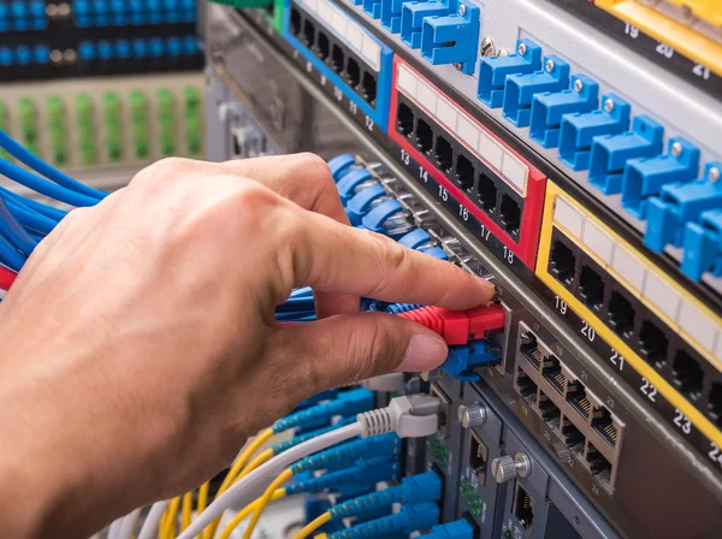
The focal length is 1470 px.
**Question:** Check whether the blue fiber optic connector @ (394, 496) lies at a greater depth than the red ethernet cable @ (455, 323). Answer yes or no.
**Answer:** yes

**Question:** please estimate depth for the spot at (87, 335)
[inches]
**Answer:** ~15.7 inches

**Question:** What's the distance from my viewpoint to the spot at (573, 412) (inches)?
**Answer:** ~17.6 inches

**Question:** What's the camera's distance to the spot at (158, 374) (inches)?
**Answer:** ~15.6 inches

**Question:** Checking: how far is the spot at (201, 184) from my camera right now (inches)?
**Answer:** ~16.5 inches

